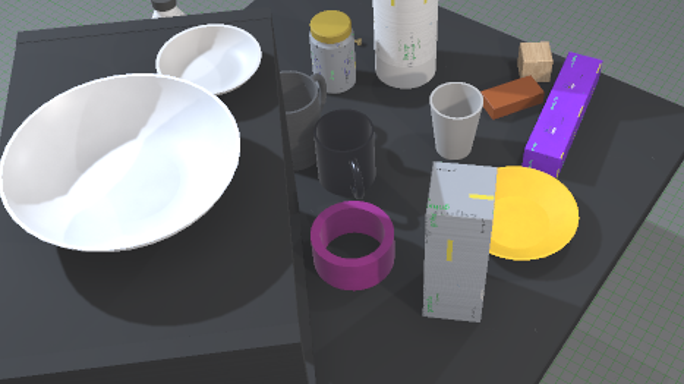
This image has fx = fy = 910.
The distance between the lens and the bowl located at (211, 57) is 869 millimeters.
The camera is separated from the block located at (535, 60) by 1263 millimeters.
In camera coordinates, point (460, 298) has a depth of 1007 millimeters.
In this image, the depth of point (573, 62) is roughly 1260 millimeters.
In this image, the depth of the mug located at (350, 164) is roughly 1115 millimeters.
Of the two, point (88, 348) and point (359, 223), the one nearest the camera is point (88, 348).
